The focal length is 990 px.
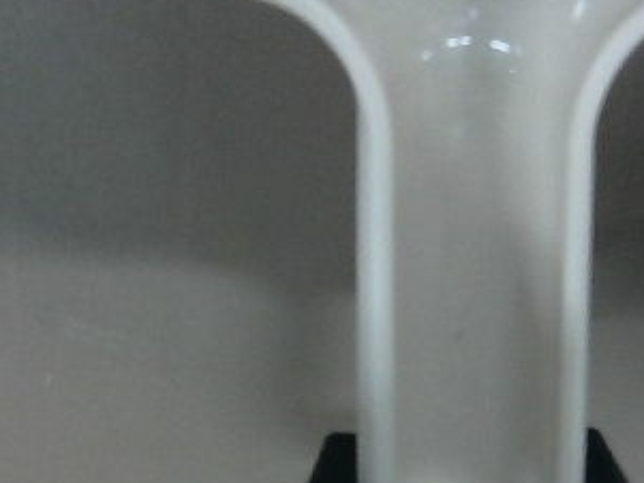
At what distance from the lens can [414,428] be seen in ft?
0.500

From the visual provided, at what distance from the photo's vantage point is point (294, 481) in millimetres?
219

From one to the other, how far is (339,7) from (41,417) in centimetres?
12.5

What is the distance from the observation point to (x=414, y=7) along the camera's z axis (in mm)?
148

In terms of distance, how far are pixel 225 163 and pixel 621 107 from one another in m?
0.080

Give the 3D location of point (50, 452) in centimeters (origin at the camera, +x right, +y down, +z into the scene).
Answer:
(-6.0, 4.7, 22.1)

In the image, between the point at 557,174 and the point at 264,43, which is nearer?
the point at 557,174

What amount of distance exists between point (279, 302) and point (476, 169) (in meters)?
0.071

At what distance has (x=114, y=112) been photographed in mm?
202

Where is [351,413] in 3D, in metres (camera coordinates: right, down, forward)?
(0.007, 0.038, 0.215)

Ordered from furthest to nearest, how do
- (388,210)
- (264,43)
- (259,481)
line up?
(259,481), (264,43), (388,210)

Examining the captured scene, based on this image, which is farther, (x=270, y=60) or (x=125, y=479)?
(x=125, y=479)

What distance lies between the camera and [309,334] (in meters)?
0.211

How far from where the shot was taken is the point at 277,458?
0.716 feet

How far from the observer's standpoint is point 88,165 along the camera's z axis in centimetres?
20.5

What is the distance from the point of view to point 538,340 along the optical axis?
0.150m

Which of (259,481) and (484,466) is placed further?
(259,481)

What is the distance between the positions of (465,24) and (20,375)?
0.414ft

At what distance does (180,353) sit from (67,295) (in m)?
0.027

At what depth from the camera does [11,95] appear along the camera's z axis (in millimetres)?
202

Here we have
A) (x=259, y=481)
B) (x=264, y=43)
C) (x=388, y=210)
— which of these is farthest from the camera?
(x=259, y=481)

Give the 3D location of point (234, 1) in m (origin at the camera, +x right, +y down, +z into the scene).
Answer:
(-0.017, -0.047, 0.195)

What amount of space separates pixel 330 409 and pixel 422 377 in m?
0.066
